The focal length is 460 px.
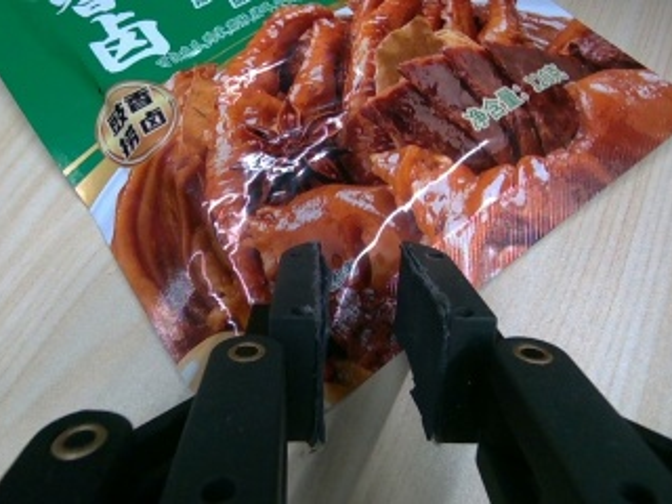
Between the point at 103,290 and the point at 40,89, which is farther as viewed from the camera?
the point at 40,89

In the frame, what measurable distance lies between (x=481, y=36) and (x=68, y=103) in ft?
0.43

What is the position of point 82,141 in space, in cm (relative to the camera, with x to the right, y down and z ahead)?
(-7.4, -3.2, 13.1)

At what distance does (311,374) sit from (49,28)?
0.15m

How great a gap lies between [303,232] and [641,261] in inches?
3.62

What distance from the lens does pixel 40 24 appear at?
14.5cm

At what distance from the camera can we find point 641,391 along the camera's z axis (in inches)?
4.37

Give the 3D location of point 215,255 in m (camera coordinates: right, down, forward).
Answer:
(-0.030, 0.001, 0.114)

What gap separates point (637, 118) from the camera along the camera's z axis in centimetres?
13.7

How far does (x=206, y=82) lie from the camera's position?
0.13 meters

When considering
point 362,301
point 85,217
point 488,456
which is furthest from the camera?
point 85,217

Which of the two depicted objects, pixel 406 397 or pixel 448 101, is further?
pixel 448 101

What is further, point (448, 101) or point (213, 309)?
point (448, 101)

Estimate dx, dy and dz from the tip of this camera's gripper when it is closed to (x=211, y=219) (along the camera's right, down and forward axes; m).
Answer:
(-0.038, -0.016, 0.003)

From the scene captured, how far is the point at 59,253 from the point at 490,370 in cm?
11.1

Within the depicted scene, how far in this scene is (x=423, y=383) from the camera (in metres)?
0.08

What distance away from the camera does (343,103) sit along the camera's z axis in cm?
12.9

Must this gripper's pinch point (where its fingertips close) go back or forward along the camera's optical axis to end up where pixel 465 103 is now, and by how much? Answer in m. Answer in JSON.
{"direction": "forward", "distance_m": 0.019}

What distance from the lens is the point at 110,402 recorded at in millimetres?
105

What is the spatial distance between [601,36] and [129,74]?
0.15 m

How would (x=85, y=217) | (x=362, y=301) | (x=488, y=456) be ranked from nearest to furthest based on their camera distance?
(x=488, y=456) → (x=362, y=301) → (x=85, y=217)

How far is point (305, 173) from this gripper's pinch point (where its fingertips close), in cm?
3.2

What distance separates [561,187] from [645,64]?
0.07 metres

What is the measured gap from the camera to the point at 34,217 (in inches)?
4.89

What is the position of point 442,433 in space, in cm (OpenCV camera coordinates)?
(1.7, 2.9, 7.4)

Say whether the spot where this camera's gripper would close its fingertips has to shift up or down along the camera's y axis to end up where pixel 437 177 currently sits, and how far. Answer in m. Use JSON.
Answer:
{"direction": "up", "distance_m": 0.027}

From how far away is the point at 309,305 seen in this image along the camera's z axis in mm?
72
